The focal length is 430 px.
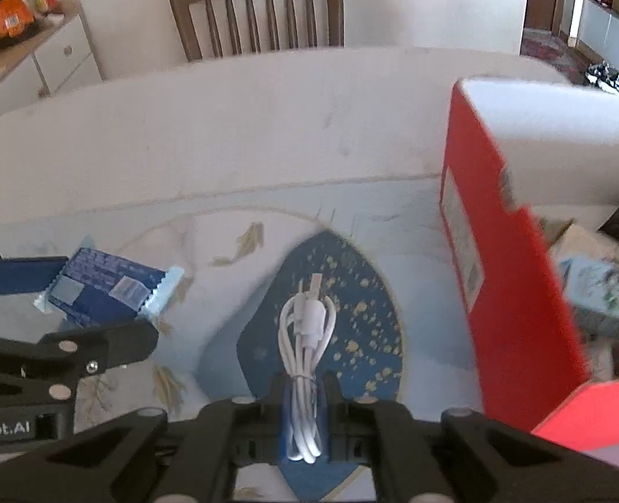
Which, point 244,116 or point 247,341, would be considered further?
point 244,116

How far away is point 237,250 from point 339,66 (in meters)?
0.310

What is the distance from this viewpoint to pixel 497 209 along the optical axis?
0.201m

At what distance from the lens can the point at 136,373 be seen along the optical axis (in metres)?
0.254

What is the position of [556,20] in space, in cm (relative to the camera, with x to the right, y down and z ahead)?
(172.9, -166.3, 238.4)

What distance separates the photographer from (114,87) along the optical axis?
0.548 metres

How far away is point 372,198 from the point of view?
1.117 feet

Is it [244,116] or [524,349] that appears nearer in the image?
[524,349]

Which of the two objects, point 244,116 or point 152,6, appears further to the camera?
point 152,6

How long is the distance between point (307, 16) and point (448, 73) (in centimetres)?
70.8

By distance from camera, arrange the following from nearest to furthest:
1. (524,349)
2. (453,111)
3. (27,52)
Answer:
(524,349) → (453,111) → (27,52)

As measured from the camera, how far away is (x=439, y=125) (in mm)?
405

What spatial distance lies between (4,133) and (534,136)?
67.6cm

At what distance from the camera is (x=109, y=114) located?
0.492 metres

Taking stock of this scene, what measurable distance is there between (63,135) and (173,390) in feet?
1.325

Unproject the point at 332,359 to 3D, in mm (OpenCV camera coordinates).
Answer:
(13, 63, 251)

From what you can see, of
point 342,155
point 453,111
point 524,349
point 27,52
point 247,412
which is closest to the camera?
point 247,412

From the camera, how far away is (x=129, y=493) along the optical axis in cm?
5.9

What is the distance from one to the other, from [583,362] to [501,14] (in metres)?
1.272

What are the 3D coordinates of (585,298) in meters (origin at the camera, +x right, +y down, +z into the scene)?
(0.141, 0.022, 0.189)

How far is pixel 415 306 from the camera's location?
0.889ft

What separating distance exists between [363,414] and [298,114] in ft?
1.268

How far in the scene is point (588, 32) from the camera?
2137mm
